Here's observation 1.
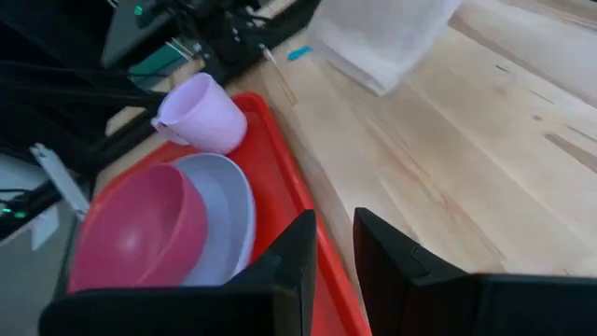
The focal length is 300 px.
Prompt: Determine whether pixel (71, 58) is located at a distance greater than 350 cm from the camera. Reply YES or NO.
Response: NO

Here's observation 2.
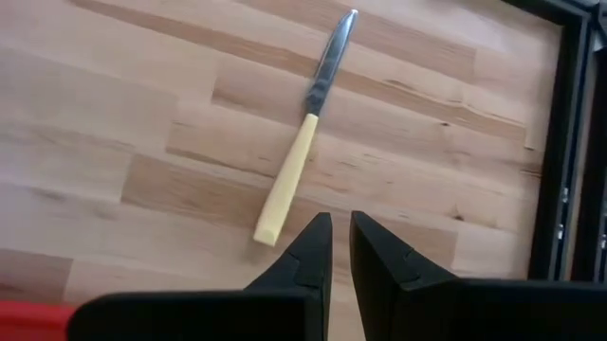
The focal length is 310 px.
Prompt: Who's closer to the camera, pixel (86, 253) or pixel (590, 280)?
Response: pixel (86, 253)

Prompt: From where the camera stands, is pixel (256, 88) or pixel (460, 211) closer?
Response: pixel (256, 88)

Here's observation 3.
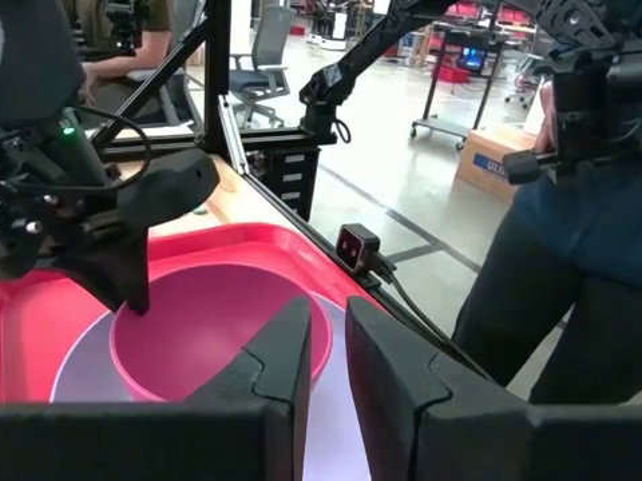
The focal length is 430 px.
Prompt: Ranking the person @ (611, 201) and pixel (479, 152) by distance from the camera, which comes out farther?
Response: pixel (479, 152)

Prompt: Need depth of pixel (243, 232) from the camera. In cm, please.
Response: 55.5

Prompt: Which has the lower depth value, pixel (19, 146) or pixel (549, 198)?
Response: pixel (19, 146)

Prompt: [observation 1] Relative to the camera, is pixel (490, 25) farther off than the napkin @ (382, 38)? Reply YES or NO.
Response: YES

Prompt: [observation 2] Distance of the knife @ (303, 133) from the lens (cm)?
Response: 25.4

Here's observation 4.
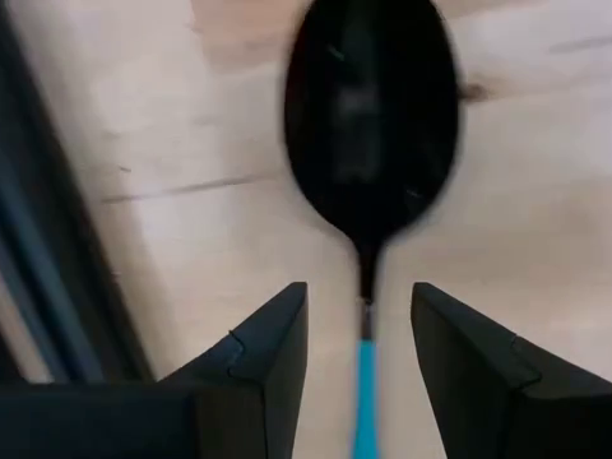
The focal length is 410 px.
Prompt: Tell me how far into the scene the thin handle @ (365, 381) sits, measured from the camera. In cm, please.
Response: 13.4

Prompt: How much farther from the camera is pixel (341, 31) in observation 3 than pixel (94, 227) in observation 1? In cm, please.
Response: 454.7

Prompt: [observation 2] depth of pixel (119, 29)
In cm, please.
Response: 22.9

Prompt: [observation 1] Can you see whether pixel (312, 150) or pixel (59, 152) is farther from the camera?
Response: pixel (59, 152)

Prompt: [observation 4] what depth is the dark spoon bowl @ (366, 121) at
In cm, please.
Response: 10.4

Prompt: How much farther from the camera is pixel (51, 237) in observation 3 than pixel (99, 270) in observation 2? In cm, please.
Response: 3.4

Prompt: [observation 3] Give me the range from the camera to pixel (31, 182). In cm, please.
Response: 22.3

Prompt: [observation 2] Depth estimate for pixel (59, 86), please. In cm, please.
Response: 21.8

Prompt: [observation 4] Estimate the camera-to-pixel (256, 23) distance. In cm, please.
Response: 10.6

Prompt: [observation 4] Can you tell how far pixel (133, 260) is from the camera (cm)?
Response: 13.7

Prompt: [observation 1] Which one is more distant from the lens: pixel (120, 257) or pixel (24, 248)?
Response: pixel (24, 248)

